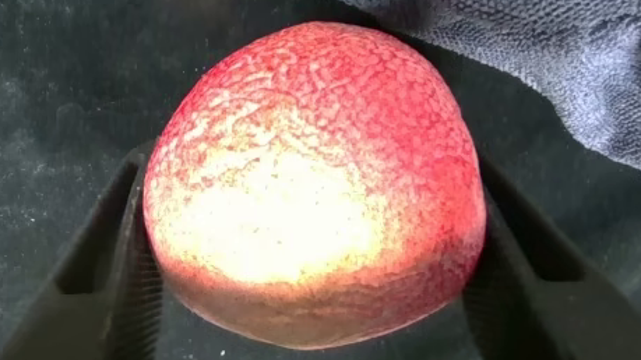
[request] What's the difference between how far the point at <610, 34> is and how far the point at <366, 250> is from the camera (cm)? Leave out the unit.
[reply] 3.0
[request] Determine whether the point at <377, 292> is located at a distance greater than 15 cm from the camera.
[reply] No
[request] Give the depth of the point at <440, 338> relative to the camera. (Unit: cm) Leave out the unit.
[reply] 17.3
